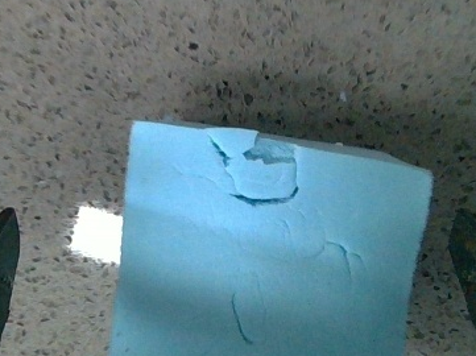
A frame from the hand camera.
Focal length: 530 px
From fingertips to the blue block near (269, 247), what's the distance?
0.010 meters
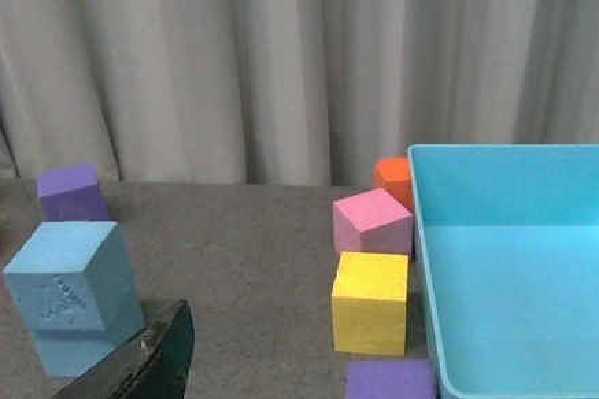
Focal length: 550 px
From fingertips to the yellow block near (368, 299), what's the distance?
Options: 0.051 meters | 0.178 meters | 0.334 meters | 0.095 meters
0.334 meters
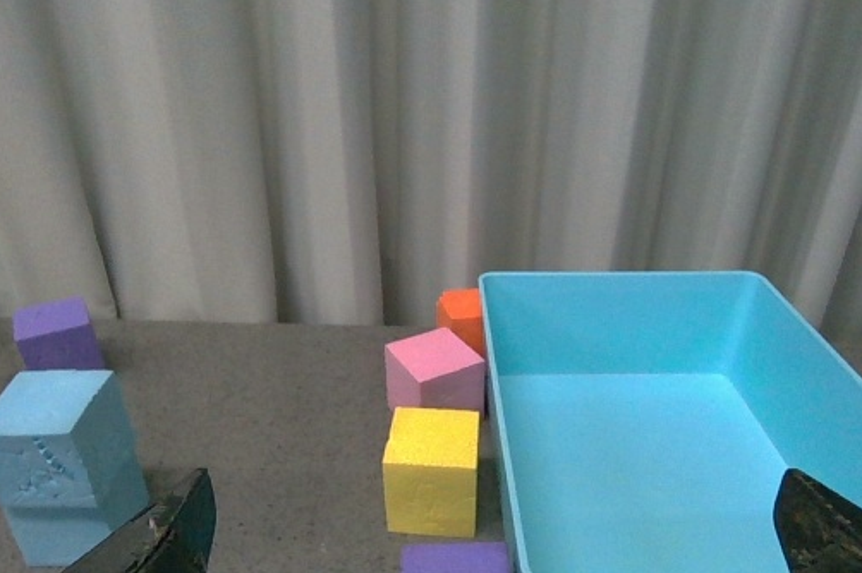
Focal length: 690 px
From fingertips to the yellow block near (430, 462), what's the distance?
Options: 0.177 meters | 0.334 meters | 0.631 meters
0.334 meters
